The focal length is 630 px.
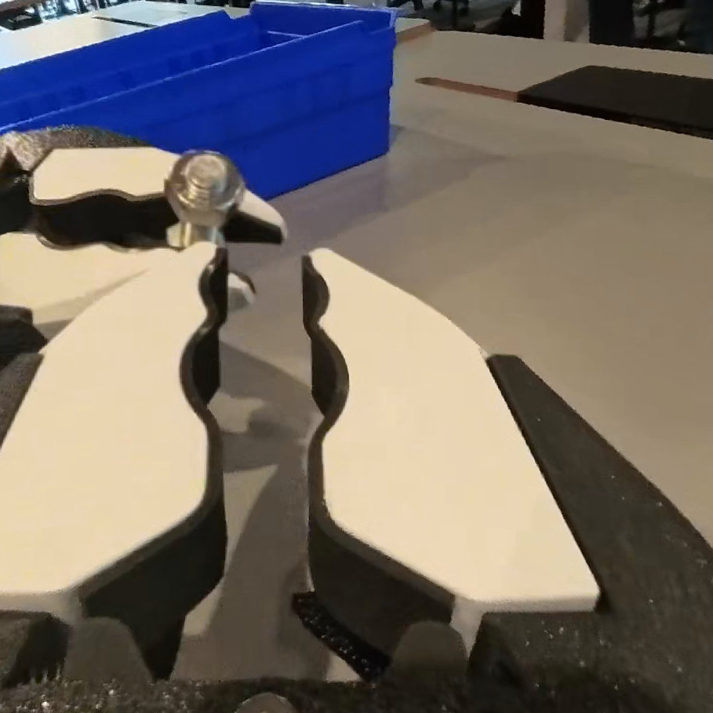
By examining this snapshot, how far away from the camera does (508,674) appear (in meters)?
0.06

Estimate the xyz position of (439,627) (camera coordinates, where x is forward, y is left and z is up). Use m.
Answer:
(0.064, -0.007, -0.025)

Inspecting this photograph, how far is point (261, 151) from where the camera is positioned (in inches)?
16.35

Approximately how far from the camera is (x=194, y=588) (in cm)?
7.5

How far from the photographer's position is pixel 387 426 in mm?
84

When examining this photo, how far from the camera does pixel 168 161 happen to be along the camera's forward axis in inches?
7.05

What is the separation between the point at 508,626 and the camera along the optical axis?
0.215 ft

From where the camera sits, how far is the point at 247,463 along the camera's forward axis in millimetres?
245

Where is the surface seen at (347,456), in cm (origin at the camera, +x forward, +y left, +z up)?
(7.9, 0.2, -1.2)

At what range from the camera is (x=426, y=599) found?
0.07m

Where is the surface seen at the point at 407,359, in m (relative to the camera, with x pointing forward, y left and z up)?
(0.096, -0.007, 0.000)

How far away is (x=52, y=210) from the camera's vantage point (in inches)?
7.07
